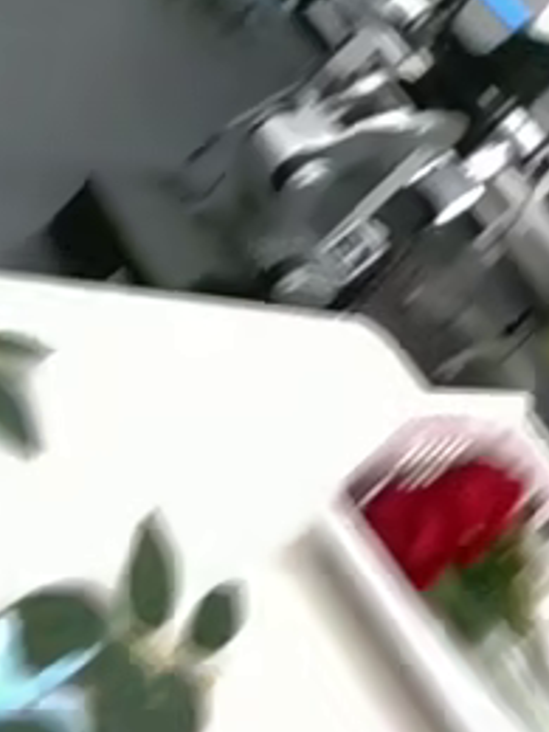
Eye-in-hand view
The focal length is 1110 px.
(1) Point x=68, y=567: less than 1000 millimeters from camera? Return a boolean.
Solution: True
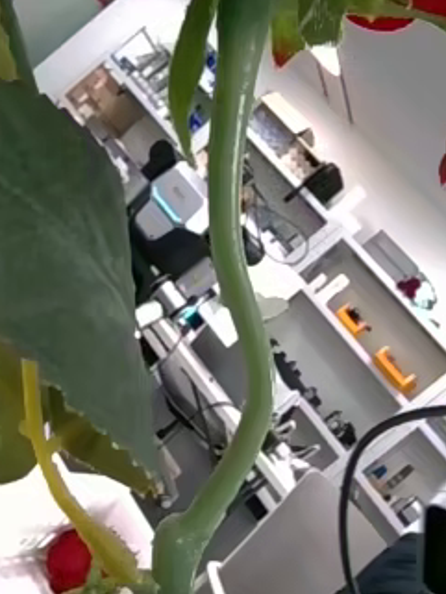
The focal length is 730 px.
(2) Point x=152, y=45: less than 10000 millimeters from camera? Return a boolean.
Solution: True
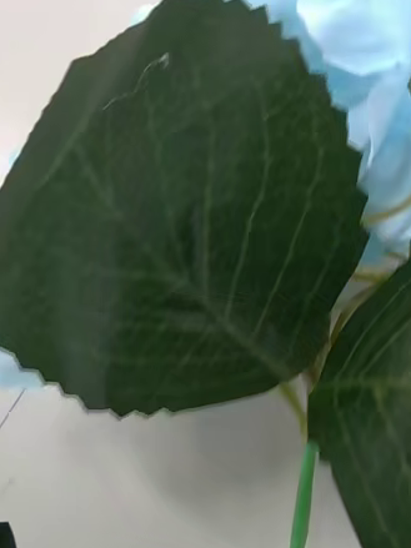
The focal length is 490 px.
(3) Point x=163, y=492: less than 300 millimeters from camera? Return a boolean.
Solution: True
